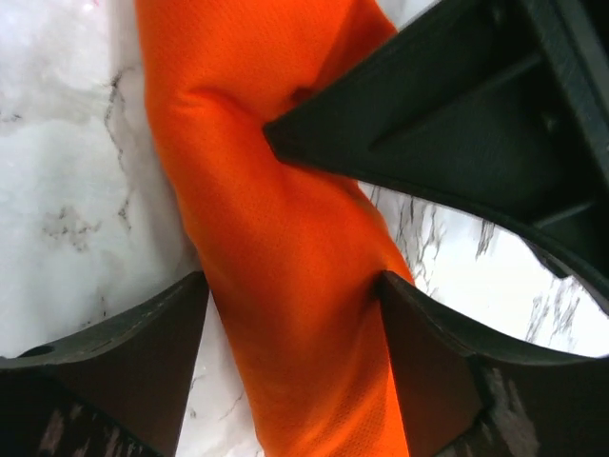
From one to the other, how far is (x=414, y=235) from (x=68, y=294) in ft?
0.560

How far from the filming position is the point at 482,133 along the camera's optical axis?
4.06 inches

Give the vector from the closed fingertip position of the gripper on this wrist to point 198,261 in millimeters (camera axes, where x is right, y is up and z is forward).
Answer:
(-38, 7, 4)

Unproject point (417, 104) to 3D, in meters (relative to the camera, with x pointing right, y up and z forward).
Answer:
(0.032, 0.036, 0.107)

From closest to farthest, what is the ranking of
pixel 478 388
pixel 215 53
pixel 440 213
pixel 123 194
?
pixel 478 388
pixel 215 53
pixel 123 194
pixel 440 213

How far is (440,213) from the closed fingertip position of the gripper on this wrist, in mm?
117

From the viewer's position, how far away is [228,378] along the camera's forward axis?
0.172 metres

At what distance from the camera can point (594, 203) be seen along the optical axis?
9.4cm

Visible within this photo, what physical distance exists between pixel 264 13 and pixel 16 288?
11.8cm

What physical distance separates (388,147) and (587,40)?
0.051 metres

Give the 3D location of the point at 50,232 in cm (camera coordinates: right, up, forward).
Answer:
(-8.6, -0.1, 12.4)

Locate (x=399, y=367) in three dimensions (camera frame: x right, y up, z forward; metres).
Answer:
(0.029, -0.044, 0.119)

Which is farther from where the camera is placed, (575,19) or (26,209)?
(26,209)

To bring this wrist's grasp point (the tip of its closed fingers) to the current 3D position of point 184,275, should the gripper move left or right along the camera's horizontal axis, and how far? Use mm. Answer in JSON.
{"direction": "left", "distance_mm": 44}

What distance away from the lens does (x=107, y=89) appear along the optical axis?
0.123 meters

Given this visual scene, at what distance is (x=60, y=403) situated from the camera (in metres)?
0.061

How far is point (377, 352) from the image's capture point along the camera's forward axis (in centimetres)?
14.5

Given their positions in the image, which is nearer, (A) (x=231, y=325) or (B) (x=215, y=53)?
(B) (x=215, y=53)

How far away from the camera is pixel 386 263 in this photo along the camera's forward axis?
146 millimetres

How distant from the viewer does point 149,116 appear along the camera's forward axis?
0.380 feet

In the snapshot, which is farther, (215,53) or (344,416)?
(344,416)

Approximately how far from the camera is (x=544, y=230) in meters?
0.099

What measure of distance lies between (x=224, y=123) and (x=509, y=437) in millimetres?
102

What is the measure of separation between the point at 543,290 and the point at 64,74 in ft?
1.172

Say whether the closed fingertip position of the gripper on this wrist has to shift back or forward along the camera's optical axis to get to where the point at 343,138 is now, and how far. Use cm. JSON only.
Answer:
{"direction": "back", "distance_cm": 3.3}

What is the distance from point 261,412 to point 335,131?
0.109 meters

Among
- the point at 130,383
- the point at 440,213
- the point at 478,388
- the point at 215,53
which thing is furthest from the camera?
the point at 440,213
